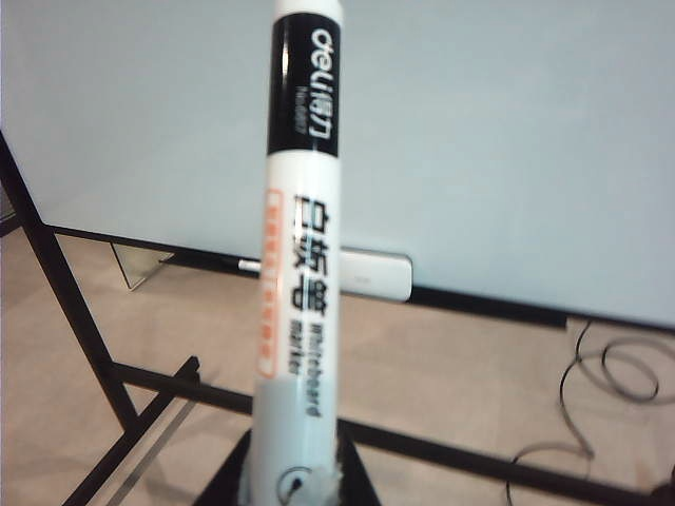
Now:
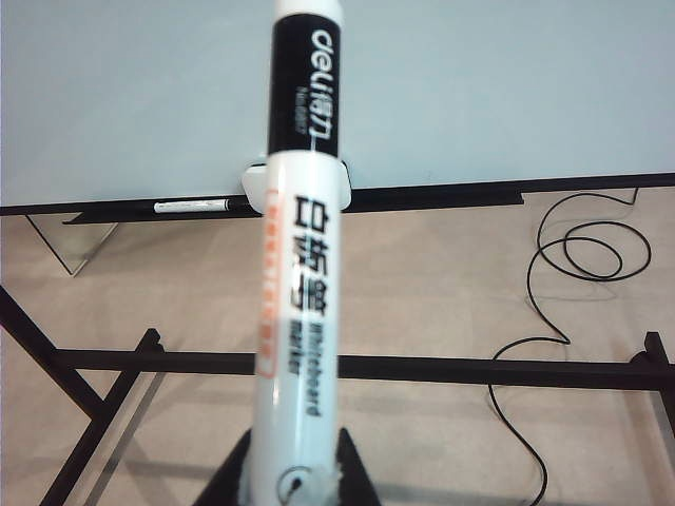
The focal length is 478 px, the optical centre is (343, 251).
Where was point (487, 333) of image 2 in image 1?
[512, 430]
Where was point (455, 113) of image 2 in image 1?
[518, 239]
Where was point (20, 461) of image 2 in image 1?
[49, 456]
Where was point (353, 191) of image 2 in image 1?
[416, 283]
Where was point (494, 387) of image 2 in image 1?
[511, 485]
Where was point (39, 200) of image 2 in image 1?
[144, 235]
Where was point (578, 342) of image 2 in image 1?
[603, 458]
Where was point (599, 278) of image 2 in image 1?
[633, 399]
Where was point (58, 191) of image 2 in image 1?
[162, 231]
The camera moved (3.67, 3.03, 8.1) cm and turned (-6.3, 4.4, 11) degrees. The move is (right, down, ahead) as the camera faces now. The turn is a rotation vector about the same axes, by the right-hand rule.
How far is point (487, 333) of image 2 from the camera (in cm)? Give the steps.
Same point in image 1: (512, 430)
Lens distortion: small
Corrected for the turn = (512, 430) rotated by (6.3, -4.4, -11) degrees = (492, 339)
Disparity in y = 339 − 333 = 6 px, too small to triangulate
Depth ≈ 121.8 cm
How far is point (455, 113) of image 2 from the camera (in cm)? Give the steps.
Same point in image 1: (518, 239)
Lens distortion: small
Corrected for the turn = (518, 239) rotated by (6.3, -4.4, -11) degrees = (469, 158)
Disparity in y = 158 − 113 = 45 px
Pixels from centre = 158 − 251 = -93 px
Depth = (focal length × move down − pixels from centre × move ahead) / disparity = (478 × 3.03 − (-93) × 8.1) / 45 = (1448.34 − (-753.3)) / 45 = 2201.64 / 45 = 48.9 cm
